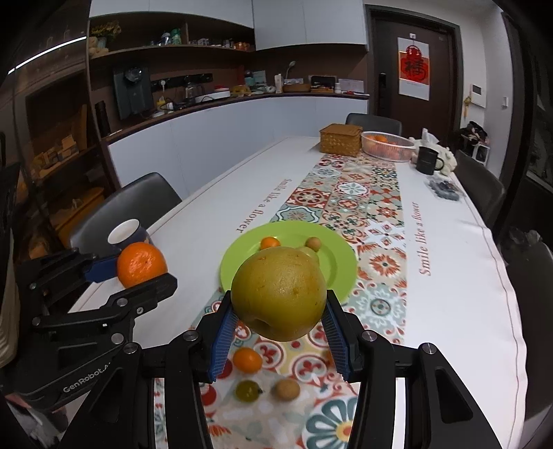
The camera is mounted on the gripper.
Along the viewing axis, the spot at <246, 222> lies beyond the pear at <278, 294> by 0.378m.
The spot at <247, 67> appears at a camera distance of 1.774m.
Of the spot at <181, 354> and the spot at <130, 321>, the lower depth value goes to the spot at <181, 354>.
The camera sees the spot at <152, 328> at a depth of 0.265m.
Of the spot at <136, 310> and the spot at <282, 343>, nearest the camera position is the spot at <136, 310>.
